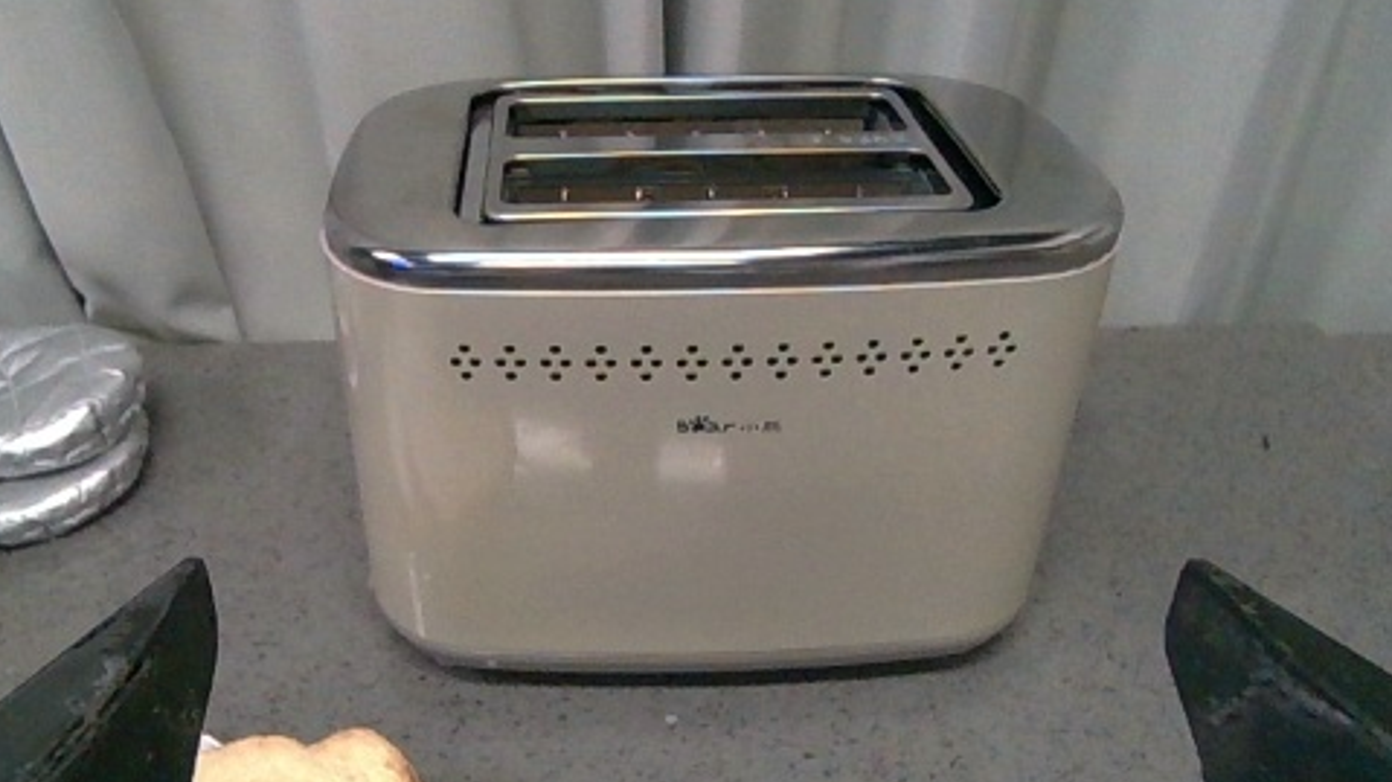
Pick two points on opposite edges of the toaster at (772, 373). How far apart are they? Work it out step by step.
True size ≈ 23.4 cm
Edges: (344, 373), (1082, 373)
Size in pixels = 1082 − 344 = 738 px
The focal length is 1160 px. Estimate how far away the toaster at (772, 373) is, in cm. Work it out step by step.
Distance = focal length × true size / size in pixels = 1160 × 23.4 / 738 = 36.8 cm
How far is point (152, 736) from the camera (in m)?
0.086
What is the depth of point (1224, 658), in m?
0.091
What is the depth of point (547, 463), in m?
0.364
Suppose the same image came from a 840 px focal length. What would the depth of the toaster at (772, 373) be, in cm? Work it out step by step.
Distance = focal length × true size / size in pixels = 840 × 23.4 / 738 = 26.6 cm
